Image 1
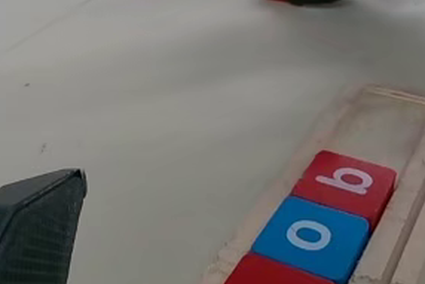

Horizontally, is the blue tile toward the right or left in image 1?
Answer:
right
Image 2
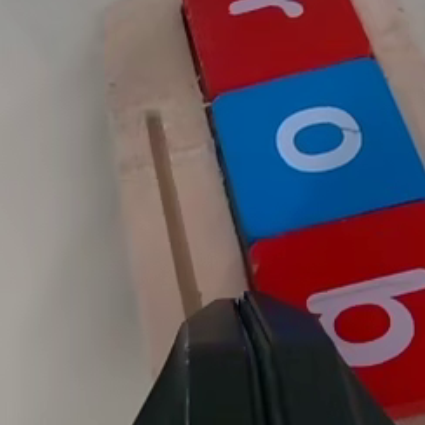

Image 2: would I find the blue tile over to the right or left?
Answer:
right
